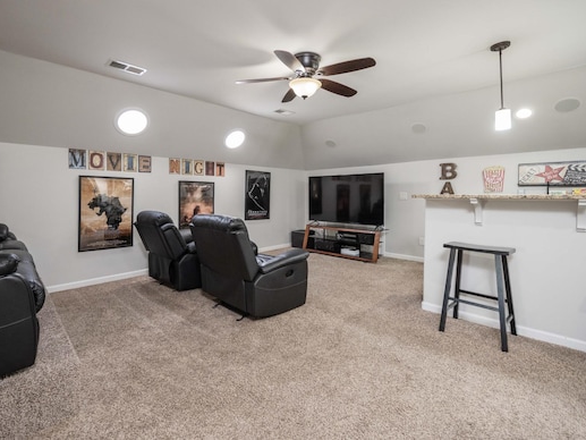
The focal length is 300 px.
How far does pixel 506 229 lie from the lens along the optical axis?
2.96 meters

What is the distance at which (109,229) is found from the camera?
4257mm

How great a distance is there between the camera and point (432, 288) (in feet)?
11.1

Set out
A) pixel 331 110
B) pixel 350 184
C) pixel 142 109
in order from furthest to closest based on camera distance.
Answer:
pixel 350 184, pixel 331 110, pixel 142 109

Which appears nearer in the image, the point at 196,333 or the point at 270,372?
the point at 270,372

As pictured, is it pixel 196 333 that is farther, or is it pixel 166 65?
pixel 166 65

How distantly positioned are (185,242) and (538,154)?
5.34 m

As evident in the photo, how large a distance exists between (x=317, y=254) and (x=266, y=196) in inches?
65.9

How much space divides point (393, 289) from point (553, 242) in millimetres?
1857

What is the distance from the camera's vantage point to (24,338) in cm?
169

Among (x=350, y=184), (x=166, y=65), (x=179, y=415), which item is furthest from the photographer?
(x=350, y=184)

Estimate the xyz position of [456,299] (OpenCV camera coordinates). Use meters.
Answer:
(1.46, 0.72, 2.89)

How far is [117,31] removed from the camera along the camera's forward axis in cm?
248

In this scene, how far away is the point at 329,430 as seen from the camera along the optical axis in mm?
1638

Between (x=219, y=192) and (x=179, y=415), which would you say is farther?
(x=219, y=192)

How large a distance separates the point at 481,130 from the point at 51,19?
5473mm

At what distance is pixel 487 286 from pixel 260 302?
2.18 m

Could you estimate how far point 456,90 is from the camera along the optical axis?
4311 mm

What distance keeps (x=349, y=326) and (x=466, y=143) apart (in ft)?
12.8

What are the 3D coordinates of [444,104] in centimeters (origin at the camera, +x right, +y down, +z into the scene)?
(222, -170, 471)

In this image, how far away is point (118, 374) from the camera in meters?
2.02

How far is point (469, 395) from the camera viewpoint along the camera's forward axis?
2.01 meters

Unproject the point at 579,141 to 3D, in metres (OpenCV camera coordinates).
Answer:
(3.91, -1.08, 4.54)
